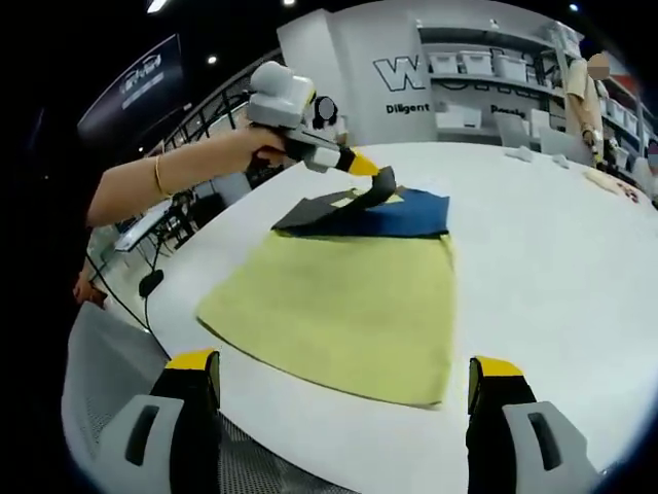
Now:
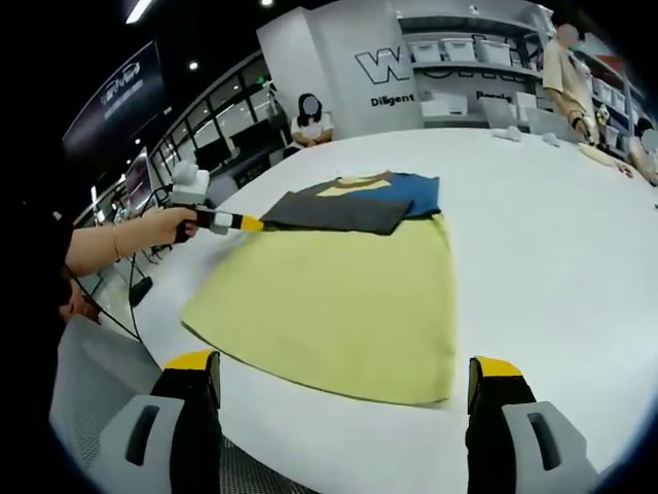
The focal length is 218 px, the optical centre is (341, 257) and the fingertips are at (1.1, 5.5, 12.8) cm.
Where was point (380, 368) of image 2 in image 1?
[383, 371]
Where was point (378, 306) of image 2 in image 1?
[386, 315]
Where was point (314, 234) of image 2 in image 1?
[327, 242]
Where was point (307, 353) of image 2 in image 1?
[317, 353]
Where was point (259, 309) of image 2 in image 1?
[274, 310]
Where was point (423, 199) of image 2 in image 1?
[432, 217]
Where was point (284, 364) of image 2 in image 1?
[293, 362]
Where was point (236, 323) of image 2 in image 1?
[251, 322]
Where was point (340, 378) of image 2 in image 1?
[345, 377]
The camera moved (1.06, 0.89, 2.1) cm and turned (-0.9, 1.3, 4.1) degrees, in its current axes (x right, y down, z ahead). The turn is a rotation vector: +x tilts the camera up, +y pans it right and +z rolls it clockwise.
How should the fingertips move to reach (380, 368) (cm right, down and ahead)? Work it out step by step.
In image 1: (383, 371)
Lens distortion: too large to triangulate
Depth ~ 15.3 cm
Right of the camera ~ 3.0 cm
Down from the camera ~ 8.7 cm
From the fingertips = (right, down, depth) - fingertips = (3.0, 8.7, 15.3) - (1.1, 5.5, 12.8) = (1.9, 3.2, 2.5) cm
Between the fingers? no
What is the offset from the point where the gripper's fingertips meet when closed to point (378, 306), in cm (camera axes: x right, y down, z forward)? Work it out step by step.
In image 1: (386, 315)
Lens distortion: small
With the camera's turn undone = (386, 315) rotated by (0.9, -1.3, -4.1) degrees = (385, 308)
Disparity in x = 385 - 378 = 7 px, too small to triangulate
Depth ~ 20.1 cm
Right of the camera ~ 3.6 cm
Down from the camera ~ 4.6 cm
From the fingertips = (right, down, depth) - fingertips = (3.6, 4.6, 20.1) - (1.1, 5.5, 12.8) = (2.5, -0.9, 7.3) cm
Between the fingers? no
